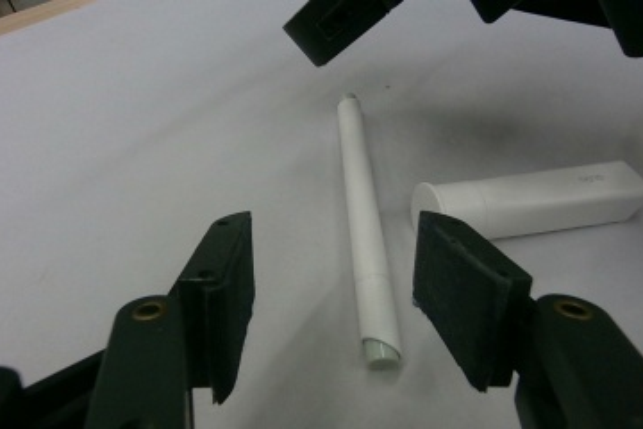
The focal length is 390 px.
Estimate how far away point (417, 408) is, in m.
0.120
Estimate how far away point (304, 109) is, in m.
0.228
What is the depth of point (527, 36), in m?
0.282
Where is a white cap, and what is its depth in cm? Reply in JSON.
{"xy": [531, 197], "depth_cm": 14.6}
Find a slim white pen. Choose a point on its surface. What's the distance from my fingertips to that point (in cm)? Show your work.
Where the fingertips would meet: pixel (336, 240), depth ≈ 11.4 cm
Slim white pen: pixel (363, 233), depth ≈ 15.6 cm
Forward = object depth - fingertip depth = 15.6 - 11.4 = 4.2 cm
Right of the fingertips ≈ 1.5 cm
Down from the fingertips ≈ 0.0 cm
Straight-line distance = √(forward² + right² + down²) = √(4.2² + 1.5² + 0.0²) = 4.5 cm
